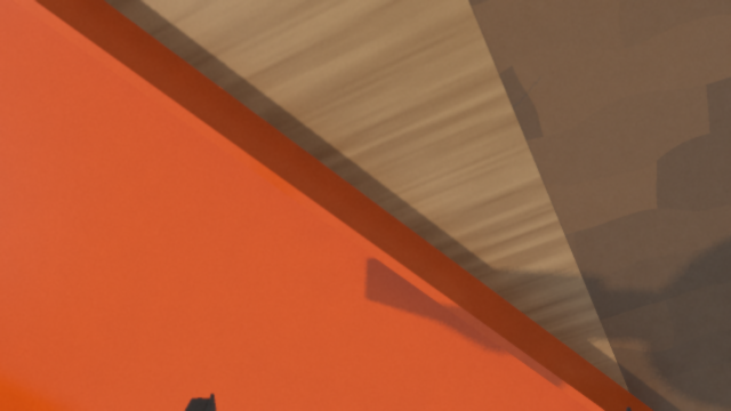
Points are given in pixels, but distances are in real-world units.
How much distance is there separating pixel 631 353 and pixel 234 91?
13.3 centimetres

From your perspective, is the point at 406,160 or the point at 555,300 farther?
the point at 555,300

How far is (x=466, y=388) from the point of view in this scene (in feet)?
0.642

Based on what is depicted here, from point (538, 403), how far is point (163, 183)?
12.6cm

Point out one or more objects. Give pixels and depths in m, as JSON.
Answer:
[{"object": "tray", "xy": [223, 255], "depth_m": 0.173}]

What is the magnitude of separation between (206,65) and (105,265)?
0.064 m

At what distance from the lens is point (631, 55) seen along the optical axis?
14.5cm

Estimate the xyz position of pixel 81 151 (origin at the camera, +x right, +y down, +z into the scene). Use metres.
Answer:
(-0.068, -0.013, 0.158)

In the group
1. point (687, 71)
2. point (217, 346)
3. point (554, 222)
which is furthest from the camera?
point (217, 346)

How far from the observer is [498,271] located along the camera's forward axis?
0.579 feet

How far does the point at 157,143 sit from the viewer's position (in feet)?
0.511

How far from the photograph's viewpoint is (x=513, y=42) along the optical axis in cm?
14.4

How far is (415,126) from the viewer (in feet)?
0.508

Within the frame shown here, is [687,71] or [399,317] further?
[399,317]

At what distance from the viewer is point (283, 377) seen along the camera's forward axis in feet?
0.642

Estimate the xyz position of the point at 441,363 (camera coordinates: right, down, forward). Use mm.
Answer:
(22, 46, 191)

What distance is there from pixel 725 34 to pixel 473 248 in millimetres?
75

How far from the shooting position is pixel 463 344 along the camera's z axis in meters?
0.186
